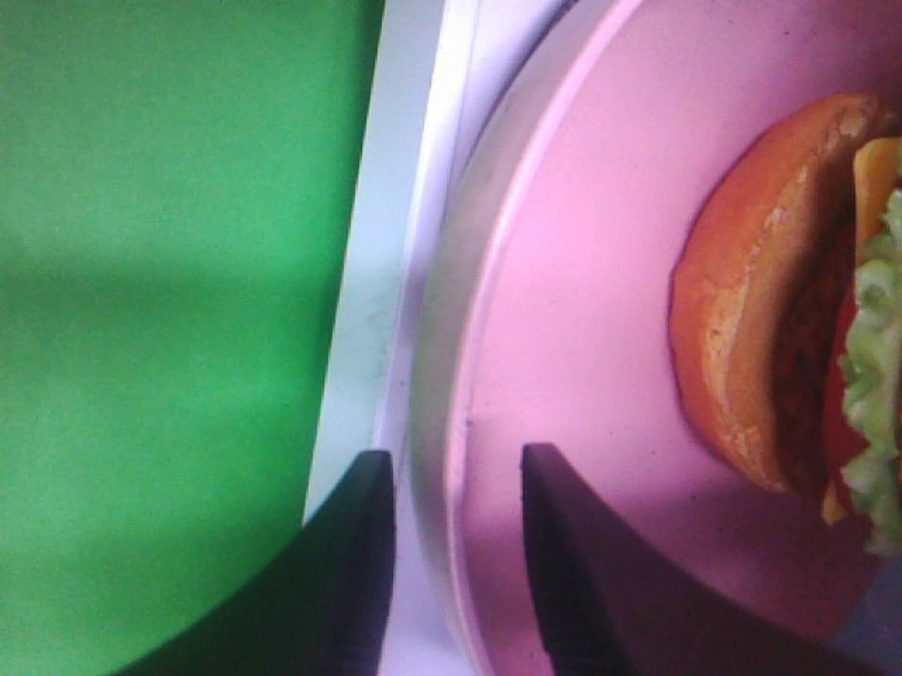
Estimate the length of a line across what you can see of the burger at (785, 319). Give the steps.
Real size ≈ 9.6 cm
Edge pixels: (785, 119), (785, 490)
Size in the image = 490 − 119 = 371 px
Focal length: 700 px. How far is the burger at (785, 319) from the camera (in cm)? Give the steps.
Distance = focal length × real size ÷ size in the image = 700 × 9.6 ÷ 371 = 18.1 cm
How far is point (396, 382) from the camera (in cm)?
15.0
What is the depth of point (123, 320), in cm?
16.5
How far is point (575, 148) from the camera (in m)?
0.156
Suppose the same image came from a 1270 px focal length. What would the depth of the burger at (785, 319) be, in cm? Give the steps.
Distance = focal length × real size ÷ size in the image = 1270 × 9.6 ÷ 371 = 32.9 cm
